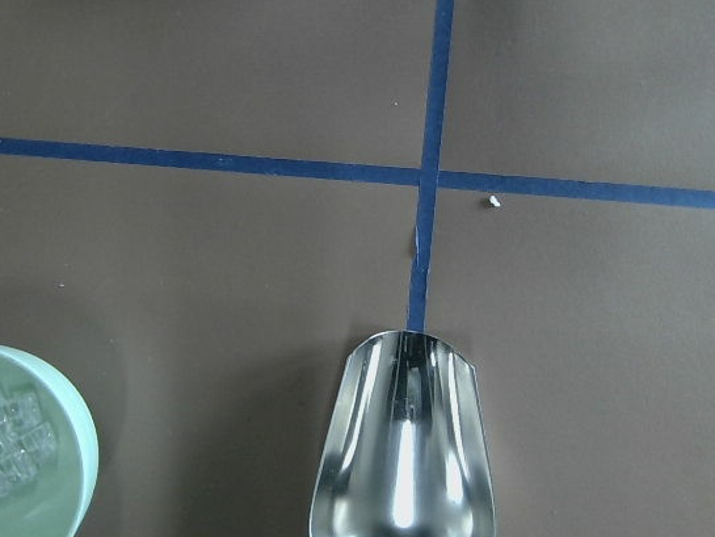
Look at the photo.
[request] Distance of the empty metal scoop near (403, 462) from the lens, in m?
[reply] About 0.341 metres
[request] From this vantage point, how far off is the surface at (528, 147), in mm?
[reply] About 353 millimetres
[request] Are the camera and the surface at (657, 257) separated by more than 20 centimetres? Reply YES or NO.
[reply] YES
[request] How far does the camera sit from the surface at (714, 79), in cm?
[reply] About 34.7 centimetres
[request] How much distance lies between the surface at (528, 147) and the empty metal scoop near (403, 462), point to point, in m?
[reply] About 0.193 metres
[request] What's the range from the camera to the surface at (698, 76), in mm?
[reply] About 347 millimetres
